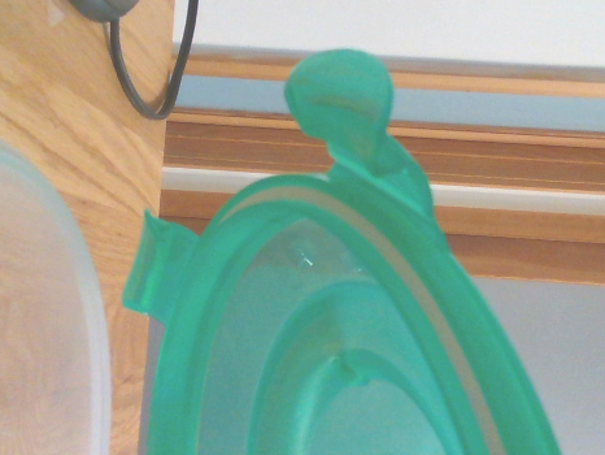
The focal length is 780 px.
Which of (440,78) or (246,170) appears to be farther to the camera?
(246,170)

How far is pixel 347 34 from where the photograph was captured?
0.776 metres

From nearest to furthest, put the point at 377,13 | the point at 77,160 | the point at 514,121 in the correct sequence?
the point at 77,160 → the point at 377,13 → the point at 514,121

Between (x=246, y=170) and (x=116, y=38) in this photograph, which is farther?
(x=246, y=170)

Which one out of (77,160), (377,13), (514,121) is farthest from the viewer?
(514,121)

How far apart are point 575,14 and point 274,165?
72.8cm

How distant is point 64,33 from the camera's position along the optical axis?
0.373 meters

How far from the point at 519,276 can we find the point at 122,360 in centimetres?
110.8

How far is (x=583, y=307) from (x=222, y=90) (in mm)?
775

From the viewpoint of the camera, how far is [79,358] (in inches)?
16.25

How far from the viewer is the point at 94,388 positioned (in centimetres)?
43.5

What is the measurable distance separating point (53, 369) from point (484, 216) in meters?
1.177

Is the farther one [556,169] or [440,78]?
[556,169]

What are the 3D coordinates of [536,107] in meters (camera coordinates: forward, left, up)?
(1.216, -0.365, 0.187)

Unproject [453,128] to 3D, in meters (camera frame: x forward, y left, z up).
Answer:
(1.332, -0.258, 0.170)

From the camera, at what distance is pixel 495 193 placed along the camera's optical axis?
4.623 feet

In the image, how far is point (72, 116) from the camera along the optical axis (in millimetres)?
390

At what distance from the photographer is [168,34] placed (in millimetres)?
533

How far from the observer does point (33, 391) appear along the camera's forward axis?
362 mm

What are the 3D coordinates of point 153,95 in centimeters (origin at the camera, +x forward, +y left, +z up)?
(51.3, 9.6, 8.5)

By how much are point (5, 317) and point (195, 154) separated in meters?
1.066

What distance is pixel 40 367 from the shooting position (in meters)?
0.368

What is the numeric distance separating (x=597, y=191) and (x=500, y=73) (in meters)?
0.628
